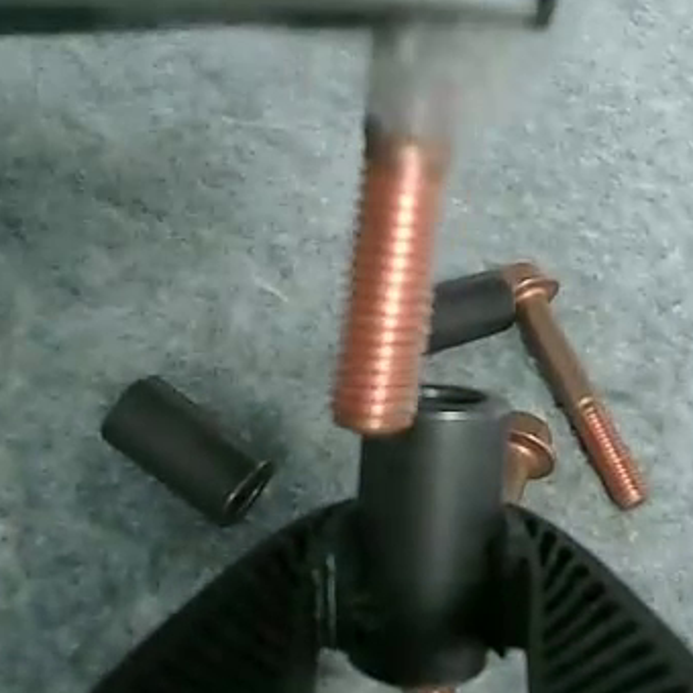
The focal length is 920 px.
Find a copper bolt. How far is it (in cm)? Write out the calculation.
Pixel: (565, 378)
Opposite edges: (519, 263), (626, 508)
Size in the image = √((626 − 519)² + (508 − 263)²) = 267 px
Physical size ≈ 7.4 cm
Depth = focal length × physical size / size in the image = 920 × 7.4 / 267 = 25.5 cm
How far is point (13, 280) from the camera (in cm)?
21.9
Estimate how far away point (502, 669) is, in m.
0.198
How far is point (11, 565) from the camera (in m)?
0.179
